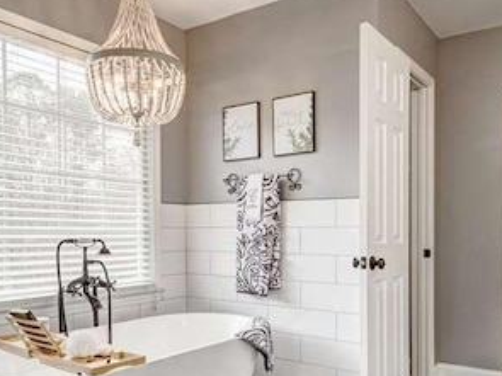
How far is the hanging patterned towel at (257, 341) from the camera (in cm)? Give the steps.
Endpoints: (240, 328), (273, 370)
Actual span: about 28.4 cm
Apparent span = sqrt((273 - 240)^2 + (370 - 328)^2) = 53 px
Focal length: about 490 px
Distance from the camera = focal length * actual span / apparent span = 490 * 28.4 / 53 = 262.6 cm
